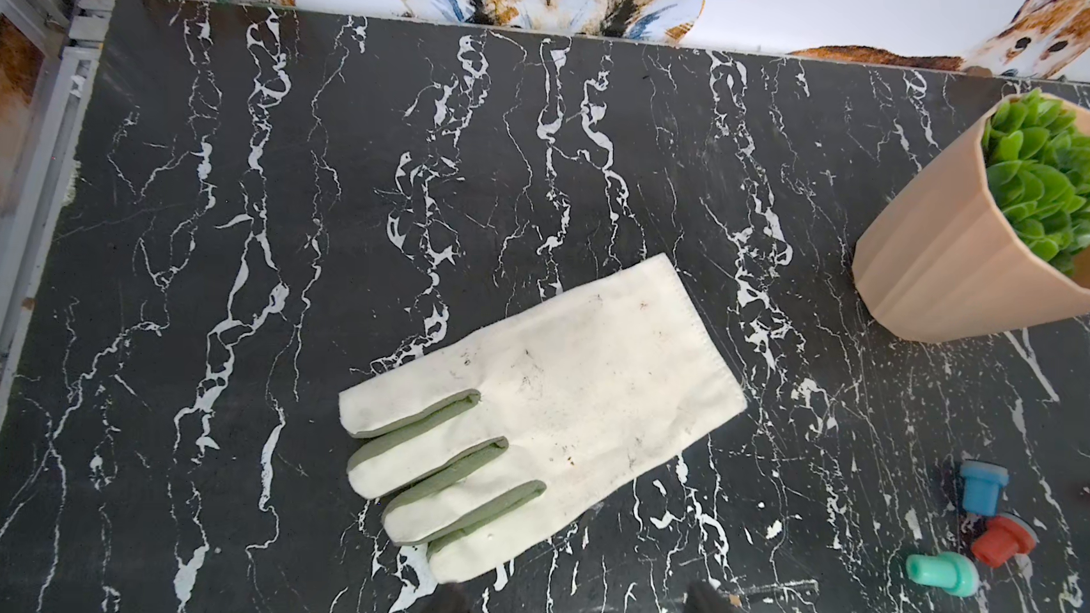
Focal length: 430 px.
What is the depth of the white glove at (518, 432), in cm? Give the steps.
Actual size ≈ 23.6 cm
Endpoints: (396, 490), (712, 342)
Apparent size = √((712 - 396)² + (490 - 342)²) = 349 px
Depth = focal length · actual size / apparent size = 430 · 23.6 / 349 = 29.1 cm
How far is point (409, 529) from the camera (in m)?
0.249
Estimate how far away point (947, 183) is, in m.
0.270
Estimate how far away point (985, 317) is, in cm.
28.8
